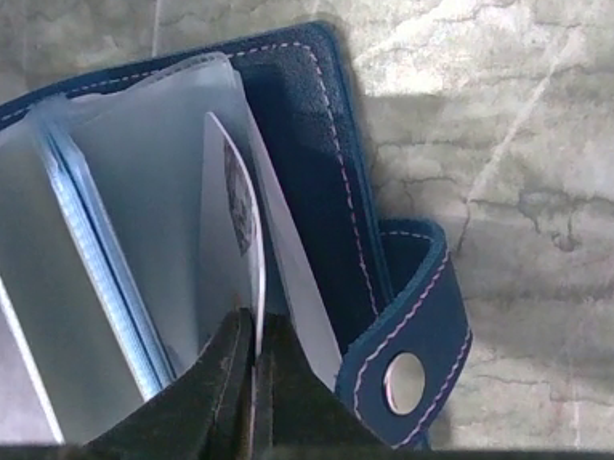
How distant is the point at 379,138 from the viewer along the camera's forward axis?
0.437 feet

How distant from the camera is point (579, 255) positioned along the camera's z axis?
0.407 feet

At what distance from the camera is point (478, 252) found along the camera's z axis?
0.134 m

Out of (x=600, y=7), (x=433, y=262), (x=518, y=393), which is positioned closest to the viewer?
(x=600, y=7)

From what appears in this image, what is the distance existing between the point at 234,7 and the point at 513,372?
0.093 metres

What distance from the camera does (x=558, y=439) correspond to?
14.6cm

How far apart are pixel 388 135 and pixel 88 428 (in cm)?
8.3

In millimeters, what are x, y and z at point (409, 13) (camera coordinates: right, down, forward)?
(17, -37, 119)

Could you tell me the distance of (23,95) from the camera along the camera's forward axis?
163mm

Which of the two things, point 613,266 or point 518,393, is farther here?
point 518,393

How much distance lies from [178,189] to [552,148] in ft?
0.219

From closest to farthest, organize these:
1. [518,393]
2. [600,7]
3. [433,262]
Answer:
[600,7]
[433,262]
[518,393]

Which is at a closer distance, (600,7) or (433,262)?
(600,7)

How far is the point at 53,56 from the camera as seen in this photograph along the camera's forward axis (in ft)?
0.551

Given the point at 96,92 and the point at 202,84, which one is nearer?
the point at 202,84

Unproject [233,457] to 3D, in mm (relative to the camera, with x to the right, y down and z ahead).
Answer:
(-8, 25, 77)

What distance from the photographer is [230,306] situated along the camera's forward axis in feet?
0.448

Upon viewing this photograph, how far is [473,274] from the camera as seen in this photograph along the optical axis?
0.137 meters

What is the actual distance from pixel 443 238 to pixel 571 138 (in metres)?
0.029

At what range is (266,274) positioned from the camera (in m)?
0.134

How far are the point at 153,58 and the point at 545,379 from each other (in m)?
0.105

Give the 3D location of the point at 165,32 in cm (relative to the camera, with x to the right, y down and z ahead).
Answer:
(-3.0, -4.2, 14.7)

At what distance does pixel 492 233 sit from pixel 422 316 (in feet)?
0.074
